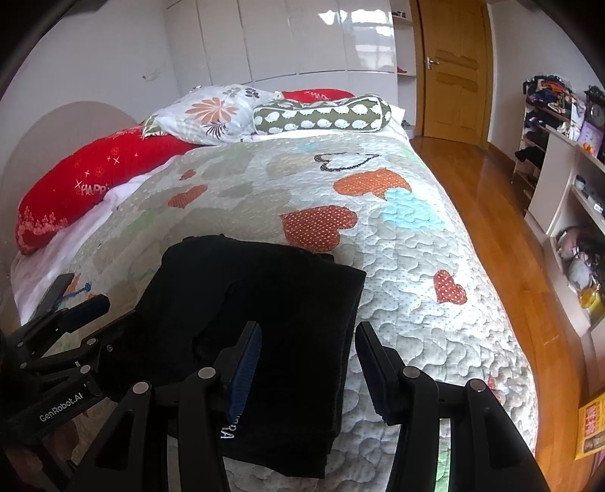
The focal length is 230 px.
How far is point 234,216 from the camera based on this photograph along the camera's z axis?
0.325 m

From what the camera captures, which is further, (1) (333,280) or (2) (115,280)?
(2) (115,280)

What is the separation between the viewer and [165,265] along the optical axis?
21.2 centimetres

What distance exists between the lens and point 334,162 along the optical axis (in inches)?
15.80

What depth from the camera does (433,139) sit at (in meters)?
2.070

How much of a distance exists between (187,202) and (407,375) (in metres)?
0.444

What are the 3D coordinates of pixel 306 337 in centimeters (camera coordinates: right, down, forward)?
(0.1, 4.2, 13.7)

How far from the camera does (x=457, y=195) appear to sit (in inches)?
48.18

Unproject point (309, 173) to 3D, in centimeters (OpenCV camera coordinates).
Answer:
(0.9, -16.4, 38.3)

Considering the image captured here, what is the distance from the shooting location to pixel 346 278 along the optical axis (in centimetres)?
16.2

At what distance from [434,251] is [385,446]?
0.667 feet

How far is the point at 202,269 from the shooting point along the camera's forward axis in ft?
0.608

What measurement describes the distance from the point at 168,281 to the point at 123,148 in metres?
0.778

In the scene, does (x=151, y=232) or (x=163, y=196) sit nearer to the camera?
(x=151, y=232)

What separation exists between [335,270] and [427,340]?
9.6cm

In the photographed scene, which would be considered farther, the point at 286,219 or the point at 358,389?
the point at 286,219

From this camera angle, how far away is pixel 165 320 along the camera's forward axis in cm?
16.0
